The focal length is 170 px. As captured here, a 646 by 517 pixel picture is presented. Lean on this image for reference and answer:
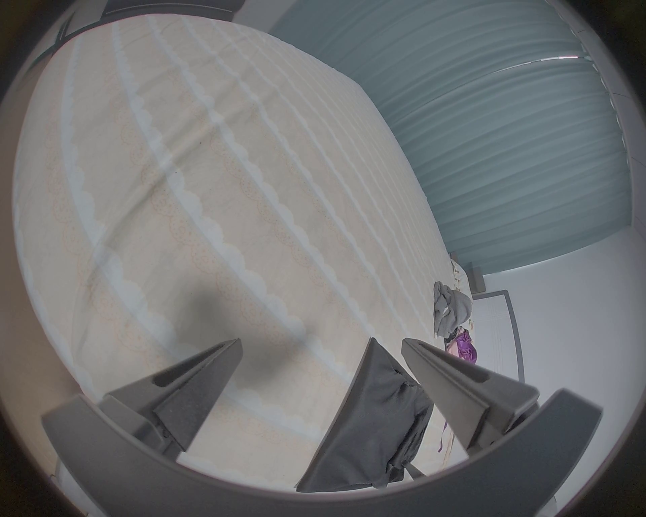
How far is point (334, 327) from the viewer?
194 millimetres

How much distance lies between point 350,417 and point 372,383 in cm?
5.8

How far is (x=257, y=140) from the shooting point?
0.175 metres

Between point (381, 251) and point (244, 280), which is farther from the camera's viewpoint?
point (381, 251)

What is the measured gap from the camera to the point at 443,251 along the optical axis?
1031 mm

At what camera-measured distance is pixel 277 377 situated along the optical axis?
0.433 feet

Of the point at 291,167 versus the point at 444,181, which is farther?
the point at 444,181

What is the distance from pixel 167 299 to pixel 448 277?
3.930 ft

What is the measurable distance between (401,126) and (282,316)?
5.272ft

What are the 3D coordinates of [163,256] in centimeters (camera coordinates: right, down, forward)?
(-11.1, -0.2, 9.5)

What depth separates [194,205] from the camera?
4.63 inches

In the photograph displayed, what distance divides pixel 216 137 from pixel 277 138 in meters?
0.085

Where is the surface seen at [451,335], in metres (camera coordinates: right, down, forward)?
(0.543, 0.321, 0.596)

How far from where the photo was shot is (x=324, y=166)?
0.844 ft

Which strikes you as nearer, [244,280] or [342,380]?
[244,280]

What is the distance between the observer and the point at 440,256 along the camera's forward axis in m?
0.869

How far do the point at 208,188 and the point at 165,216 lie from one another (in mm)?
44

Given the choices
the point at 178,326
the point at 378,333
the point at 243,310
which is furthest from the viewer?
the point at 378,333

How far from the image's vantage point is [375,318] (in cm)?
25.6

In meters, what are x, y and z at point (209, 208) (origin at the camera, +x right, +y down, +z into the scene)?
(-0.095, -0.042, 0.126)

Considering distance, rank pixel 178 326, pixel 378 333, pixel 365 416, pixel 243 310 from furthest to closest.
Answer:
pixel 378 333, pixel 365 416, pixel 243 310, pixel 178 326

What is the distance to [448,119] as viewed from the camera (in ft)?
2.951

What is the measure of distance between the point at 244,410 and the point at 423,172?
1682 millimetres
